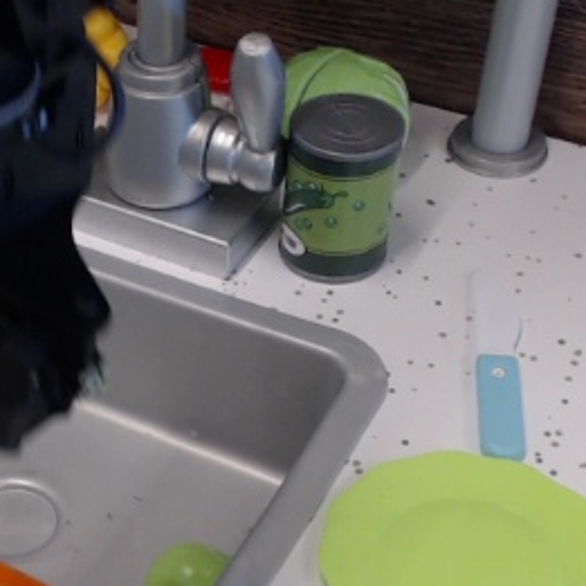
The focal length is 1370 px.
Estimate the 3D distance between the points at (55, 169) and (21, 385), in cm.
5.5
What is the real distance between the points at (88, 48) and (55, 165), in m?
0.030
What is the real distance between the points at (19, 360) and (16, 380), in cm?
0.8
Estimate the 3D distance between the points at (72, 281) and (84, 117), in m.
0.041
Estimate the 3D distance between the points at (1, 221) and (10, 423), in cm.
5.5
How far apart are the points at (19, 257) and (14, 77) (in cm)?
4.7
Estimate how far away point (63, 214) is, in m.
0.349
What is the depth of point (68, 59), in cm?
31.9
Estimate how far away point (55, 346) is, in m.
0.345
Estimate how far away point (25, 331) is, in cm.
34.2
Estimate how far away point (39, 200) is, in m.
0.344
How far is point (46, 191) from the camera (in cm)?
34.4
